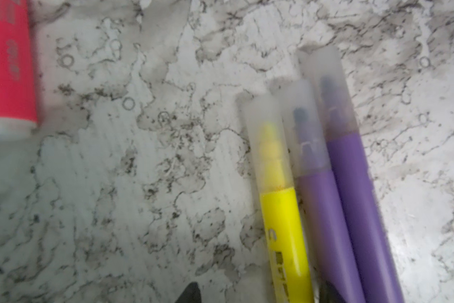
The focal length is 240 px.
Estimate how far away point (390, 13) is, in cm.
11.8
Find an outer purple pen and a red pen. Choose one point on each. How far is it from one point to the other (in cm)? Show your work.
Outer purple pen: at (320, 64), depth ≈ 11.2 cm
Red pen: at (6, 95), depth ≈ 8.8 cm
Difference in the image plane ≈ 12.3 cm
Depth difference = 11.2 - 8.8 = 2.4 cm
Distance = sqrt(difference in the image plane^2 + depth difference^2) = sqrt(12.3^2 + 2.4^2) = 12.5 cm
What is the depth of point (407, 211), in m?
0.111
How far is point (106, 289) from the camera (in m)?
0.097
